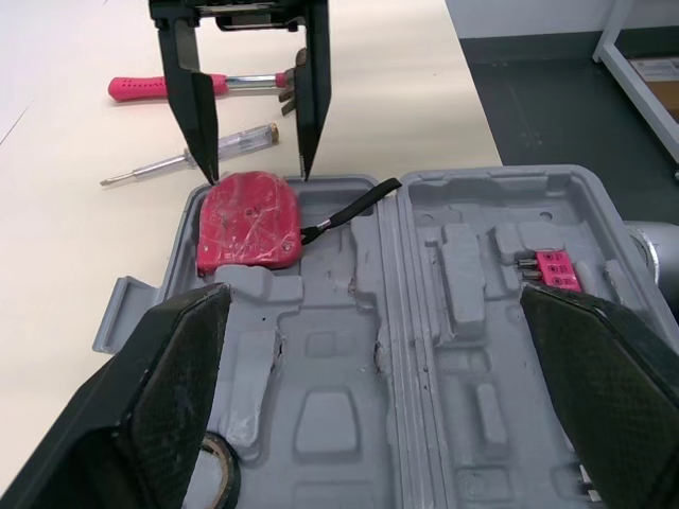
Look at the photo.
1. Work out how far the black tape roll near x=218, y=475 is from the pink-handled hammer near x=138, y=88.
Around 32.6 cm.
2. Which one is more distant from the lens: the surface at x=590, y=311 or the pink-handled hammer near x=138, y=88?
That would be the pink-handled hammer near x=138, y=88.
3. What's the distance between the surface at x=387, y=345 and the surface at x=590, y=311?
I'd say 12.9 cm.
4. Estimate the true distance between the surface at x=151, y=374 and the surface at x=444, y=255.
About 18.2 cm apart.
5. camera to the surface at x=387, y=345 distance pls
That's 19.8 cm.
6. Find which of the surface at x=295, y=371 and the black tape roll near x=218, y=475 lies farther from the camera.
The surface at x=295, y=371, I'd say.
